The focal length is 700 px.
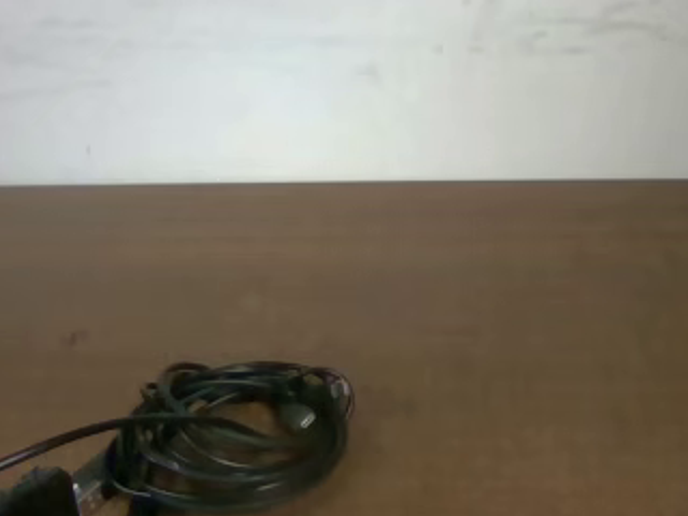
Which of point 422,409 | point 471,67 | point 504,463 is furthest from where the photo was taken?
point 471,67

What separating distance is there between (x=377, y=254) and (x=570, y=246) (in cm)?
14.3

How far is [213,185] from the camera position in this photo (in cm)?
65.6

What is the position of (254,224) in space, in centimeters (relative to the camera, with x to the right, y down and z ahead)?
(-7.0, -2.7, 57.5)

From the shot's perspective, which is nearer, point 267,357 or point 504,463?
point 504,463

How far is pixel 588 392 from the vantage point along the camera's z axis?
14.17 inches

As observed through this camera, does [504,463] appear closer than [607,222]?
Yes

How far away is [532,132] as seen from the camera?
59.4cm

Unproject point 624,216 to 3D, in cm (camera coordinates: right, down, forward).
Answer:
(22.4, -3.3, 53.4)

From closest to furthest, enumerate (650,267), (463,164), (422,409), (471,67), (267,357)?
(422,409), (267,357), (650,267), (471,67), (463,164)

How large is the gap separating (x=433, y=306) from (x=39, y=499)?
37.0cm

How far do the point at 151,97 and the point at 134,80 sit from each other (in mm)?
20

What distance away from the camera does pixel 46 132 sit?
66.3 cm

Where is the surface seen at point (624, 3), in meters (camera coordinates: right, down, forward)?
(0.223, -0.203, 0.531)

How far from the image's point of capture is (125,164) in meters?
0.667

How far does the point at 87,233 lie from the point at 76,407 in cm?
22.8

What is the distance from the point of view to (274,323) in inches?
17.62

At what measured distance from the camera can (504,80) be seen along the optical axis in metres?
0.576

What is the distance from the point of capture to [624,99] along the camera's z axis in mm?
568

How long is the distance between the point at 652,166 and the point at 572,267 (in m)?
0.186

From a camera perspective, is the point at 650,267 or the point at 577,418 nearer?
the point at 577,418

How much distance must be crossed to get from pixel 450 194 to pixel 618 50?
182 millimetres

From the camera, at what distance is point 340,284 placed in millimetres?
480
